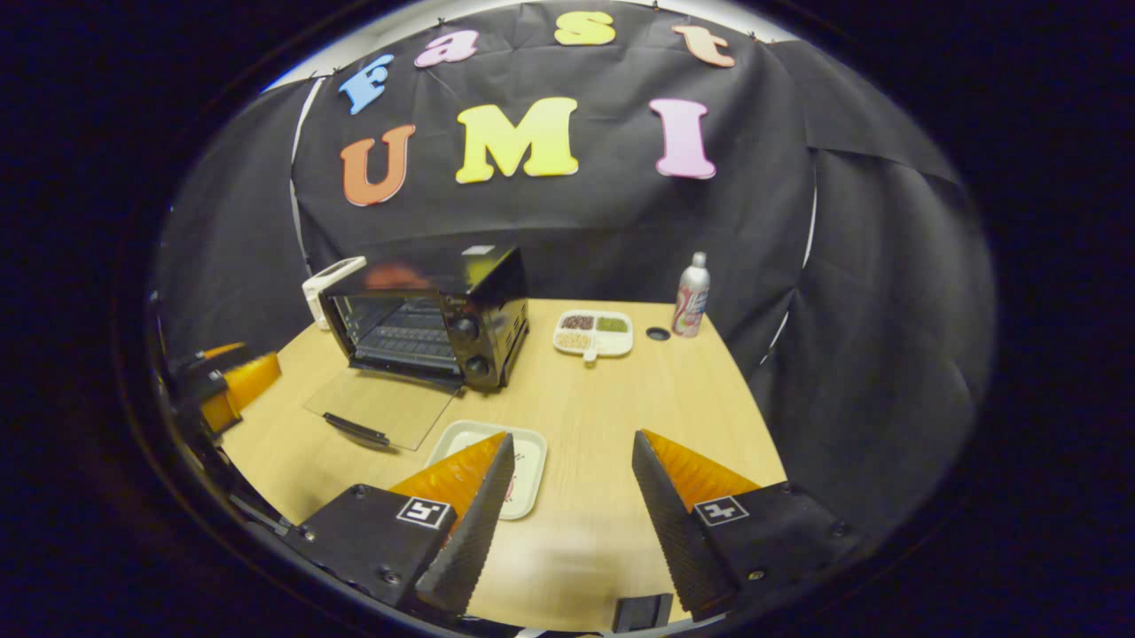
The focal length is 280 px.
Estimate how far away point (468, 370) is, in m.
0.391
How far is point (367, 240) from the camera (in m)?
0.735
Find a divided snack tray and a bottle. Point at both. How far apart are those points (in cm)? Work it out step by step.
Divided snack tray: pixel (592, 333), depth: about 57.2 cm
Bottle: pixel (695, 277), depth: about 50.0 cm
Offset across the image: about 23.1 cm
Depth offset = 57.2 - 50.0 = 7.2 cm
Distance = sqrt(offset across the image^2 + depth offset^2) = sqrt(23.1^2 + 7.2^2) = 24.2 cm
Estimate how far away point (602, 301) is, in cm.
76.9
